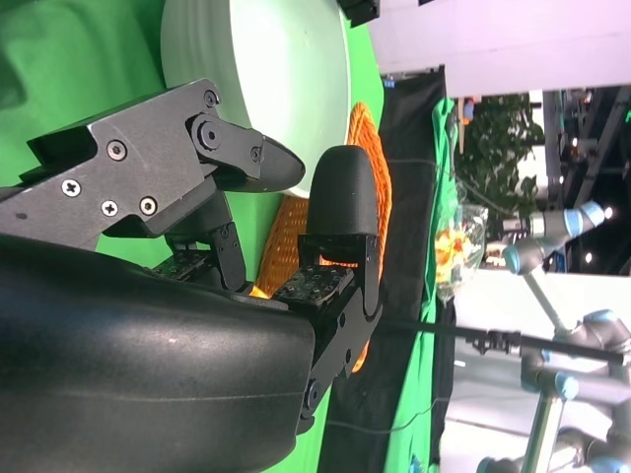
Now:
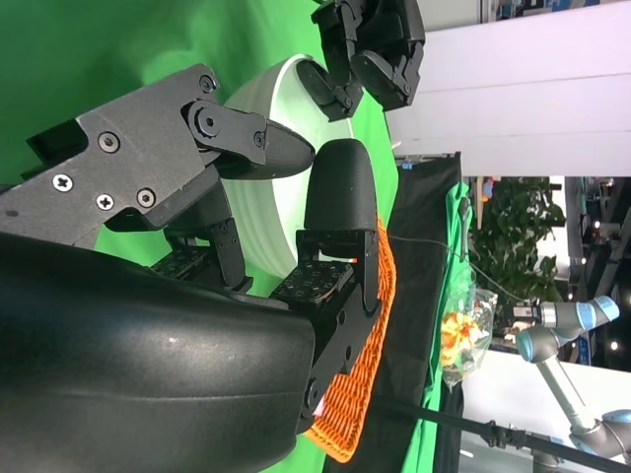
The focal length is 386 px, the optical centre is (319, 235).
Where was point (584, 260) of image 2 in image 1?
[561, 179]
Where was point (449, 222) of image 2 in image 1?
[436, 139]
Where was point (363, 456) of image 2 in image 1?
[368, 370]
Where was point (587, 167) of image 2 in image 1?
[569, 78]
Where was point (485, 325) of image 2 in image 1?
[477, 239]
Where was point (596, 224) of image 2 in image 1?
[574, 141]
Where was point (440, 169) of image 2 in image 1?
[424, 85]
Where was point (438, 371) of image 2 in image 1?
[433, 287]
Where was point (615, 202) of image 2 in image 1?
[593, 118]
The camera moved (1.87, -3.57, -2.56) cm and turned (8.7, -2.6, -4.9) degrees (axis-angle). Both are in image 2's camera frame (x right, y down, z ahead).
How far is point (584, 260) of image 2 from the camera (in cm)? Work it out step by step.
Match in image 1: (561, 179)
Lens distortion: small
With the camera's turn undone = (561, 179) rotated by (-8.7, 2.6, 4.9) degrees = (586, 259)
Shift in x = 586 - 584 = 2 px, too small to triangulate
Depth by eye ~ 509.3 cm
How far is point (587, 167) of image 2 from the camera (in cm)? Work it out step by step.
Match in image 1: (569, 78)
Lens distortion: small
With the camera's turn undone = (569, 78) rotated by (-8.7, 2.6, 4.9) degrees = (593, 161)
Shift in x = 593 - 587 = 6 px, too small to triangulate
Depth by eye ~ 264.3 cm
